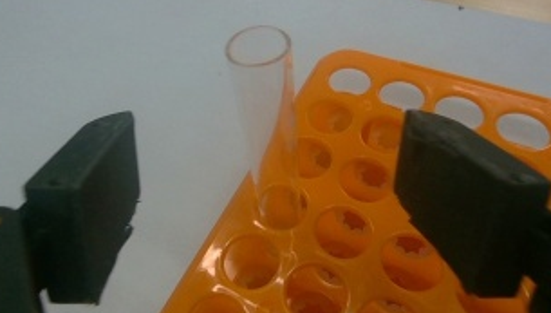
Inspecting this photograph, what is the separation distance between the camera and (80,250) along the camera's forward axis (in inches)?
2.65

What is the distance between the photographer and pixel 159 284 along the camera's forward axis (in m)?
0.174

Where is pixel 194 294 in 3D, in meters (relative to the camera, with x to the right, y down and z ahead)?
(-0.026, 0.043, 0.124)

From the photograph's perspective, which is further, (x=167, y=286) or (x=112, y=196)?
(x=167, y=286)

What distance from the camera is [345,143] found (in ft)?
0.509

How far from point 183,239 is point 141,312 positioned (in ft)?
0.118

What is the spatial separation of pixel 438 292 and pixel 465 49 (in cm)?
18.1

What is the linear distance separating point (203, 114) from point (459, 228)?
0.562 feet

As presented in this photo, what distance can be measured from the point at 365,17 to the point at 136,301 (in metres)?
0.229

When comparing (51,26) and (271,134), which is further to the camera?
(51,26)

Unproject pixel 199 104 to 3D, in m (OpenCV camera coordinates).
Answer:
(-0.046, -0.032, 0.235)

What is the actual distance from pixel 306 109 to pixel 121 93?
137mm

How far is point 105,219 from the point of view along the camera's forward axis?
7.6 centimetres

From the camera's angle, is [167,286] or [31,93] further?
[31,93]

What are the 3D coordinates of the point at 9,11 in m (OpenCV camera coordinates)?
(-0.221, -0.120, 0.302)

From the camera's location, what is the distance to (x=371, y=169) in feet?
0.493

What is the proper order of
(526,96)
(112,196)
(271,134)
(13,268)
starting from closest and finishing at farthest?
(13,268) < (112,196) < (271,134) < (526,96)

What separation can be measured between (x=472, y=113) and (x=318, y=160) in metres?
0.070

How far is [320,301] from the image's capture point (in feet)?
0.408

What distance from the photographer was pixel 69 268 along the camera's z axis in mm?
68

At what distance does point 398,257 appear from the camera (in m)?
0.130

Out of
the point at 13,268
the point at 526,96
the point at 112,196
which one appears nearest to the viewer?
the point at 13,268

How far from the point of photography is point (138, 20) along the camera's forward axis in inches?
11.27
